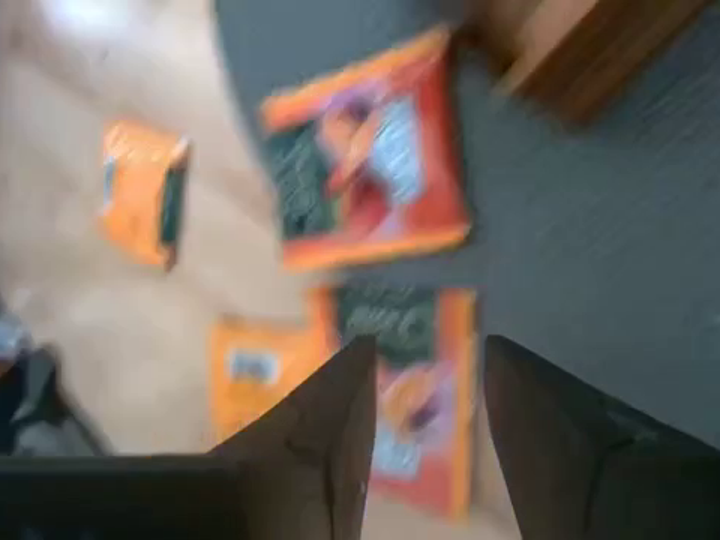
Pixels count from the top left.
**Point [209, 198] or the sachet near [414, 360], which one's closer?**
sachet near [414, 360]

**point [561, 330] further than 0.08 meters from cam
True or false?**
True.

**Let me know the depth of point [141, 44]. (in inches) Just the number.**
10.0

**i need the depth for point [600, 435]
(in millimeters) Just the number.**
61

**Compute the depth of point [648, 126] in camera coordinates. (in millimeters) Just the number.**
117

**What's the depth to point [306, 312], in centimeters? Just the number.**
19.8

